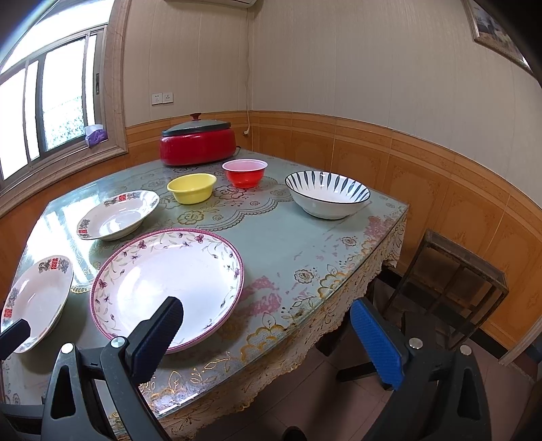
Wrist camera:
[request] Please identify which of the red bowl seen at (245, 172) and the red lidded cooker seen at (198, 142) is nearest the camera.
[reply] red bowl
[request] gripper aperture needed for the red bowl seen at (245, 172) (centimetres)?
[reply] 9.5
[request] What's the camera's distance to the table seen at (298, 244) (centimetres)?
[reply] 33.4
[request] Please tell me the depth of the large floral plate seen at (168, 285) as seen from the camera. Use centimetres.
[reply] 24.4
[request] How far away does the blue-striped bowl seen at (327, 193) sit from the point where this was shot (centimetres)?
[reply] 47.6
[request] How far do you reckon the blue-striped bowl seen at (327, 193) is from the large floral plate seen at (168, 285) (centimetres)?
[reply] 39.4
